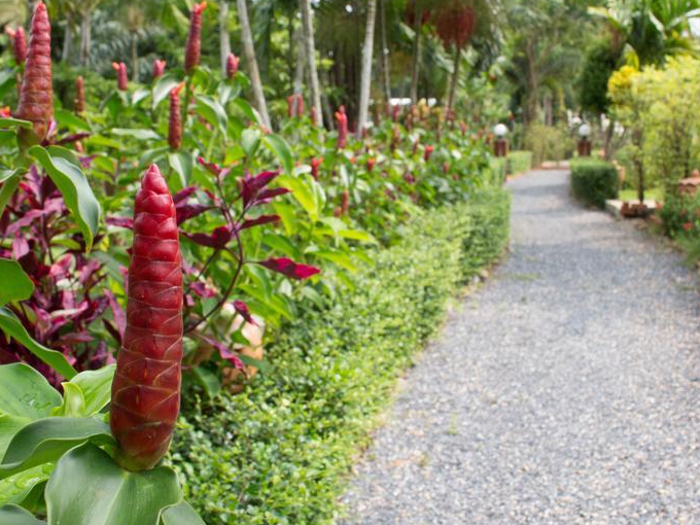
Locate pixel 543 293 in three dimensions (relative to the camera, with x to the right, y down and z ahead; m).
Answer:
(1.93, 0.31, 7.65)

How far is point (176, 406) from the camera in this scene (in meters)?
0.74

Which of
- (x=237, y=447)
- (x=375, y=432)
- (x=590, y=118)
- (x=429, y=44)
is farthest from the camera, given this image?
(x=590, y=118)

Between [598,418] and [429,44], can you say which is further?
[429,44]

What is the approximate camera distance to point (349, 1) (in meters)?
12.2

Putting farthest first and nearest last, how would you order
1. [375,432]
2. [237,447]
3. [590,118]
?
[590,118] → [375,432] → [237,447]

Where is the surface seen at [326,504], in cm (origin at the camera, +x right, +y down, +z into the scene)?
(-9, 93, 295)

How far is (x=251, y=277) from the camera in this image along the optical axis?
8.72 feet

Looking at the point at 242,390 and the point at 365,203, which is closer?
the point at 242,390

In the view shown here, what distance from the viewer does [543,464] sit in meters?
3.99

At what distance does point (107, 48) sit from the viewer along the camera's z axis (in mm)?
30645

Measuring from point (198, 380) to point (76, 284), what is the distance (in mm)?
690

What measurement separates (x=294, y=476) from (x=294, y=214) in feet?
3.85

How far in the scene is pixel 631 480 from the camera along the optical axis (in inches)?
149

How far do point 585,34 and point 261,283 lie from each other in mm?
31637

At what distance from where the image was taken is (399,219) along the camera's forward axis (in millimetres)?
6619

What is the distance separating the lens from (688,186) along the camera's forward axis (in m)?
10.5

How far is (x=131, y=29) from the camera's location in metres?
22.0

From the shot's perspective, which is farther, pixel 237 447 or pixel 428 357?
pixel 428 357

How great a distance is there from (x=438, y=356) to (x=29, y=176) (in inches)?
157

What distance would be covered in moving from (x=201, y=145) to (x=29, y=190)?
5.20ft

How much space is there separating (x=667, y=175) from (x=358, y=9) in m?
5.44

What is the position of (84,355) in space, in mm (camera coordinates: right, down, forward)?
(-818, 288, 2383)
